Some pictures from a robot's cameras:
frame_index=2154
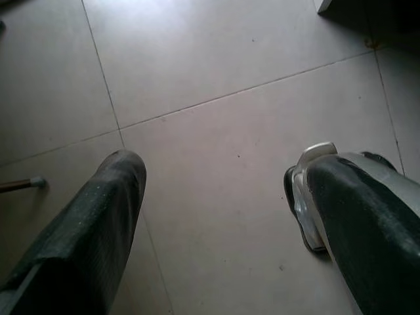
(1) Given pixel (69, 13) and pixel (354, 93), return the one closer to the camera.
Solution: Pixel (354, 93).
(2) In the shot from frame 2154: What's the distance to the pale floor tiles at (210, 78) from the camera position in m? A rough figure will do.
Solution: 0.61 meters.
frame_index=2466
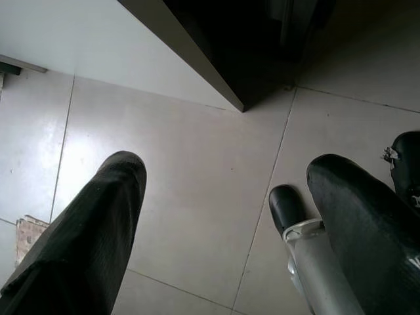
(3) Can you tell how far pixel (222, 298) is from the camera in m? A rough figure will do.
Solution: 0.71 meters.
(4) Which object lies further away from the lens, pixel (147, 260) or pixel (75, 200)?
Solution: Pixel (147, 260).
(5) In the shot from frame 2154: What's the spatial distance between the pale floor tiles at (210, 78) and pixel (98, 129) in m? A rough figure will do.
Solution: 0.31 meters.
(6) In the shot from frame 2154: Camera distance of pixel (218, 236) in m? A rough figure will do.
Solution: 0.64 meters.
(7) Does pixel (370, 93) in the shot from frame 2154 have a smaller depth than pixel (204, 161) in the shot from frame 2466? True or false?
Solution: True.
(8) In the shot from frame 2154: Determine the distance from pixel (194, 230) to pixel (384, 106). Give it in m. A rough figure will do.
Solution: 0.50 meters.
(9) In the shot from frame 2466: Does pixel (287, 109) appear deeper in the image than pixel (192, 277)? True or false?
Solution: False.
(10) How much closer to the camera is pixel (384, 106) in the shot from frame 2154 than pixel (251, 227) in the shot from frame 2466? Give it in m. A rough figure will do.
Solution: 0.12 meters.
